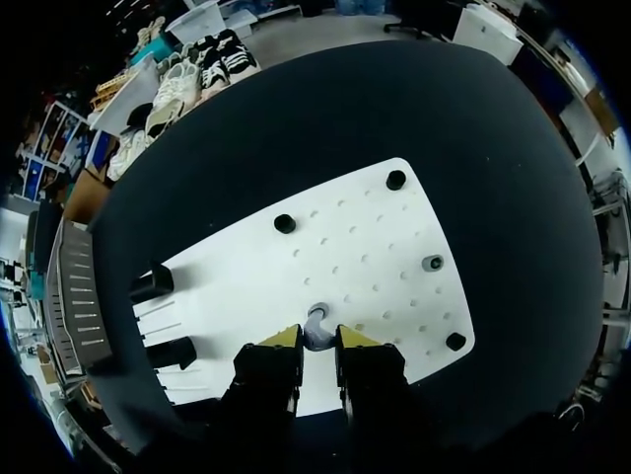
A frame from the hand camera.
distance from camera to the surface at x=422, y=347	12.0 centimetres
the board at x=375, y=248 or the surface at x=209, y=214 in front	the board at x=375, y=248
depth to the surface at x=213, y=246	14.6 centimetres
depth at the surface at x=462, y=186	13.6 centimetres
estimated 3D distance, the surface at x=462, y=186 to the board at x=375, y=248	9.6 centimetres
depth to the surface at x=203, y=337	13.9 centimetres
